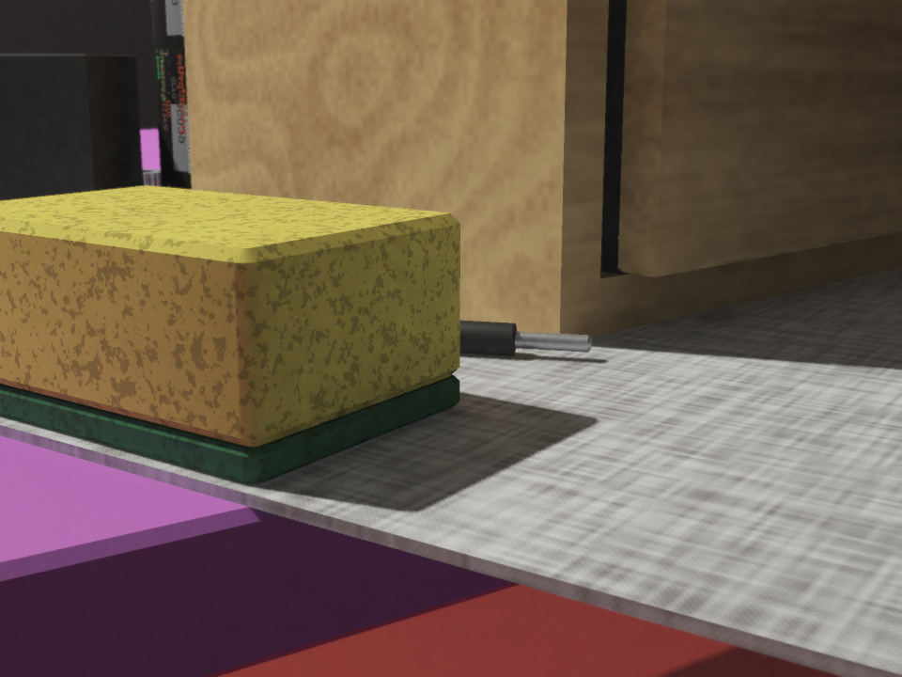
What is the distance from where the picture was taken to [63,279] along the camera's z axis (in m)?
0.211

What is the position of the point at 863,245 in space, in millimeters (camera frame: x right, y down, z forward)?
(132, -30, 380)

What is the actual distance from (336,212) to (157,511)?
0.072m

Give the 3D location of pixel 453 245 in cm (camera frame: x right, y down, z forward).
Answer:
(0.0, -1.8, 22.8)

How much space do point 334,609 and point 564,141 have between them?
0.424 ft

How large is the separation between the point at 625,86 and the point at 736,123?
34 mm

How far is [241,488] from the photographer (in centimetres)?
19.2

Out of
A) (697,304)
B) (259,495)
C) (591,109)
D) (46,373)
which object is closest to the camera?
(259,495)

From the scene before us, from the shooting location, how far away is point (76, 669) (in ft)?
0.579

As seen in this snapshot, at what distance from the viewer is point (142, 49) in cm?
202.2

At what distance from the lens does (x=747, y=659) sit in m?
1.903

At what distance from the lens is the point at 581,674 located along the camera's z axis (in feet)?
6.088

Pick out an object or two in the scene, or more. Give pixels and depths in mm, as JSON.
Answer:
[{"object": "box", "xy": [69, 124], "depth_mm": 440}, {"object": "plug", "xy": [513, 339], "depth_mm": 276}]

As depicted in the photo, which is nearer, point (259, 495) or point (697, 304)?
point (259, 495)

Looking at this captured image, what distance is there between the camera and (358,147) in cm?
33.8

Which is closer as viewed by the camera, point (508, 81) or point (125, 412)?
point (125, 412)

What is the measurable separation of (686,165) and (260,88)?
14.5 centimetres

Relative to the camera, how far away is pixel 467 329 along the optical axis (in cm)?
27.7
